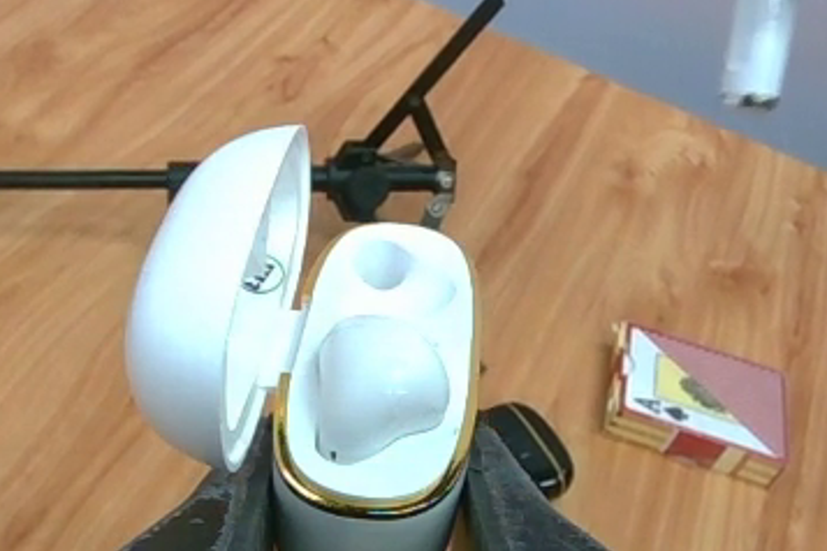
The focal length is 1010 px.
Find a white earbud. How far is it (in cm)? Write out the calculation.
Position in the image: (381, 366)
Endpoints: (383, 316), (383, 450)
Span in the image = 450 - 316 = 134 px
Actual span ≈ 1.5 cm
Distance from the camera = focal length · actual span / span in the image = 1010 · 1.5 / 134 = 11.3 cm
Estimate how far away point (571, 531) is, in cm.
10.4
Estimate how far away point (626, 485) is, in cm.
49.3
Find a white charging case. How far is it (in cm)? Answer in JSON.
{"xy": [223, 343], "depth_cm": 10.1}
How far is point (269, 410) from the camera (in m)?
0.12
